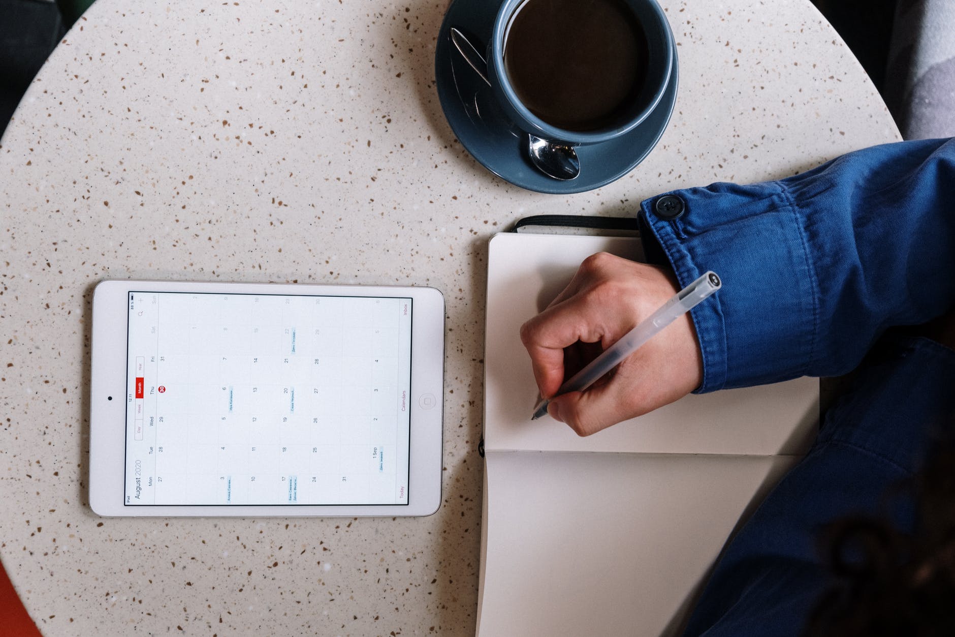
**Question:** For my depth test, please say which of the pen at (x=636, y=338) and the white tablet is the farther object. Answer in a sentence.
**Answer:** As for the pen at (x=636, y=338) and the white tablet, the farther away is the white tablet.

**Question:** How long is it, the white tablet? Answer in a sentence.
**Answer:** The actual length of the white tablet is close to 8.1 inches.

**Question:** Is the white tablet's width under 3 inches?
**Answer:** no

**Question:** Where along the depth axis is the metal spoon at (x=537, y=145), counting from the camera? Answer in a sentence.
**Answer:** The metal spoon at (x=537, y=145) has a depth from the camera of 15.9 inches.

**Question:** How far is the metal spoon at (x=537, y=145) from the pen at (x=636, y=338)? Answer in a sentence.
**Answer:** A straight line from the metal spoon at (x=537, y=145) to the pen at (x=636, y=338) would be 5.1 inches long.

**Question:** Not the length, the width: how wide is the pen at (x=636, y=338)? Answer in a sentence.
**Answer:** The width of the pen at (x=636, y=338) is 0.4 inches.

